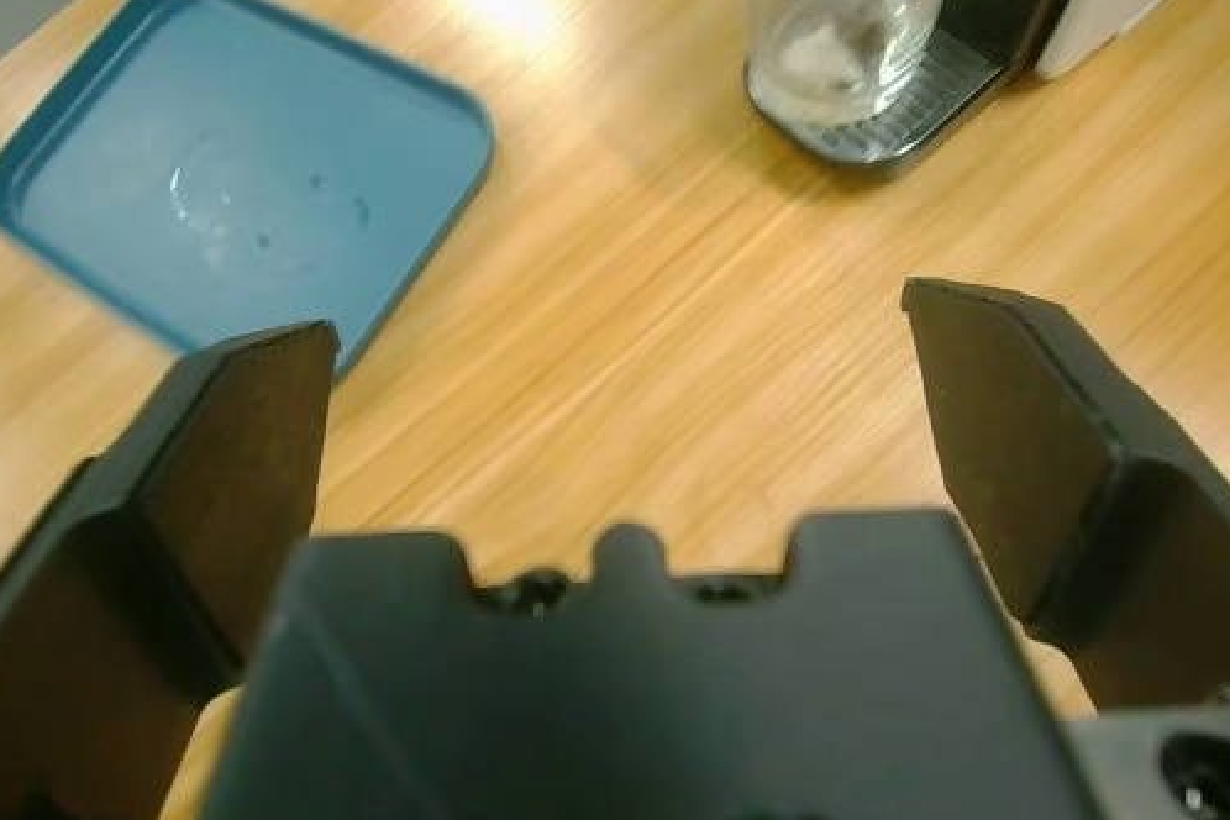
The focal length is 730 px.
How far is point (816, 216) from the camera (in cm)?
30.2
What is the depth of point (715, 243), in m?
0.305
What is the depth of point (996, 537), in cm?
9.4
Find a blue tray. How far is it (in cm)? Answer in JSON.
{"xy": [235, 171], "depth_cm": 35.3}
